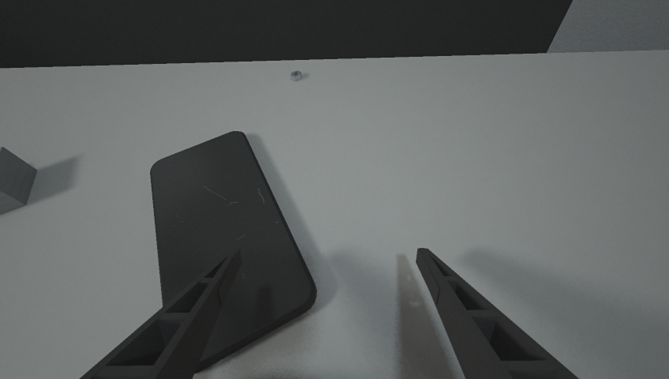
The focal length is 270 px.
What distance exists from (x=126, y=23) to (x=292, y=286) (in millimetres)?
624

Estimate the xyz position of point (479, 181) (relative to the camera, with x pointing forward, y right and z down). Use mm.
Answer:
(168, 89, -5)

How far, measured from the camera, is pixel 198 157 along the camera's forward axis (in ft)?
0.647

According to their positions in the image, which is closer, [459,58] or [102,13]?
[459,58]

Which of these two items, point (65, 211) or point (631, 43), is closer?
point (65, 211)

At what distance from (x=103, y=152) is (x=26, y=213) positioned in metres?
0.063

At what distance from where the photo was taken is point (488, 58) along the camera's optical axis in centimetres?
24.9

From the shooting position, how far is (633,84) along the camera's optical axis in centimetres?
20.7

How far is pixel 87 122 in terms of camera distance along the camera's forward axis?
0.839 feet

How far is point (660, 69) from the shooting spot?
8.40 inches

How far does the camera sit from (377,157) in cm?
18.9

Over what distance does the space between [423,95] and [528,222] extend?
0.126 m

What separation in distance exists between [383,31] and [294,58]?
0.543 feet

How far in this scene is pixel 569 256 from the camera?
0.445 feet

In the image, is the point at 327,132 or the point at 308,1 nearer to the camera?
the point at 327,132

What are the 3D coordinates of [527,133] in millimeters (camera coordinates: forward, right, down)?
(188, 133, -39)

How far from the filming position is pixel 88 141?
237 millimetres
